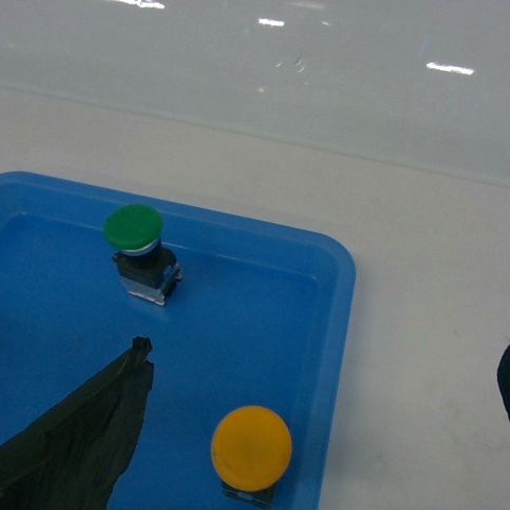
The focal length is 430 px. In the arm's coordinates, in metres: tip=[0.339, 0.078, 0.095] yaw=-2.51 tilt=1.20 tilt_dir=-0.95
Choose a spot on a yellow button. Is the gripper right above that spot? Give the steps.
Yellow button: at (250, 446)
Spot straight below the gripper: (296, 500)
Offset right in the image ≈ -0.024 m
Offset up in the image ≈ 0.014 m
Image right, in the arm's axes = (cos(yaw), sin(yaw)) = (cos(-2.51), sin(-2.51)) = (-0.807, -0.590)
Image up, in the arm's axes = (-sin(yaw), cos(yaw)) = (0.590, -0.807)
Move = offset right · image right + offset up · image up = -0.024 · (-0.807, -0.590) + 0.014 · (0.590, -0.807) = (0.028, 0.003) m
Goal = tip + move = (0.339, 0.078) + (0.028, 0.003) = (0.367, 0.081) m
Length of the move = √(0.028² + 0.003²) = 0.028 m
Lined up (within 0.02 m)? 0.028 ≥ 0.02, so no
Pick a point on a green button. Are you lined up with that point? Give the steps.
Green button: at (134, 226)
Spot straight below the gripper: (296, 500)
Offset right in the image ≈ -0.107 m
Offset up in the image ≈ 0.145 m
Image right, in the arm's axes = (cos(yaw), sin(yaw)) = (cos(-2.51), sin(-2.51)) = (-0.807, -0.590)
Image up, in the arm's axes = (-sin(yaw), cos(yaw)) = (0.590, -0.807)
Move = offset right · image right + offset up · image up = -0.107 · (-0.807, -0.590) + 0.145 · (0.590, -0.807) = (0.172, -0.054) m
Goal = tip + move = (0.339, 0.078) + (0.172, -0.054) = (0.511, 0.024) m
Length of the move = √(0.172² + (-0.054)²) = 0.180 m
Lined up (within 0.02 m)? 0.180 ≥ 0.02, so no
